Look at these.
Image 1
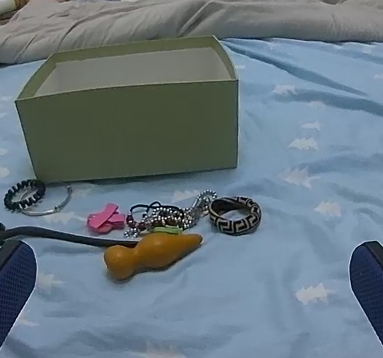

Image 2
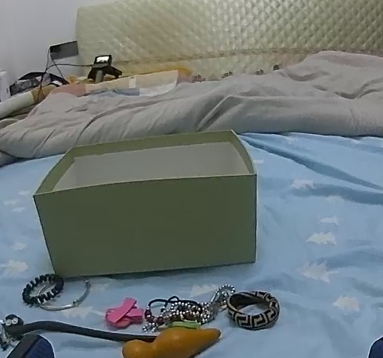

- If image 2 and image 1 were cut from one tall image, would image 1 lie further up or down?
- Down
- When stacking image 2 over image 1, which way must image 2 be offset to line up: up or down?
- Up
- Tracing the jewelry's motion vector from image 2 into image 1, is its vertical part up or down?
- Up
